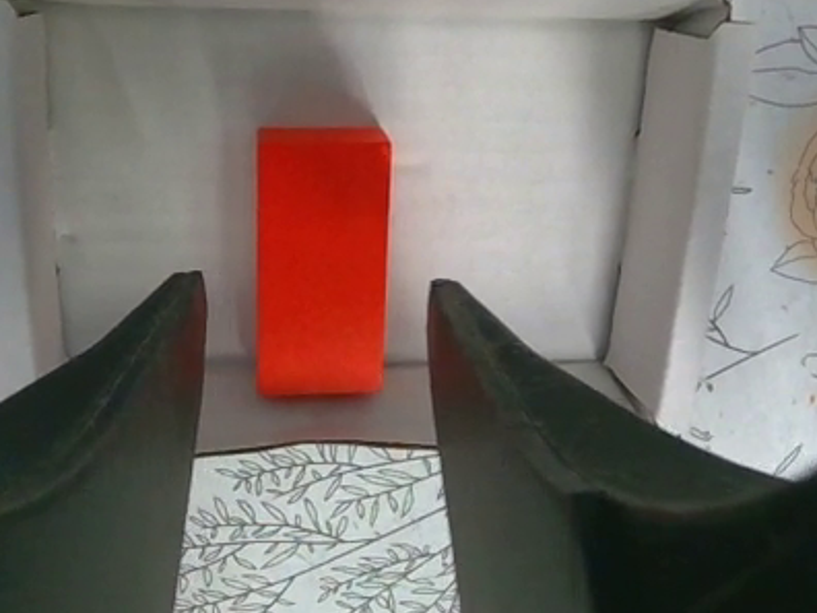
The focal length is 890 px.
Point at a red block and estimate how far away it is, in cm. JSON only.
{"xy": [320, 164], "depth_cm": 16.1}
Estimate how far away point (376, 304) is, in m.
0.168
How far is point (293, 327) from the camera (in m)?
0.168
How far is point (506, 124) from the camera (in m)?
0.179
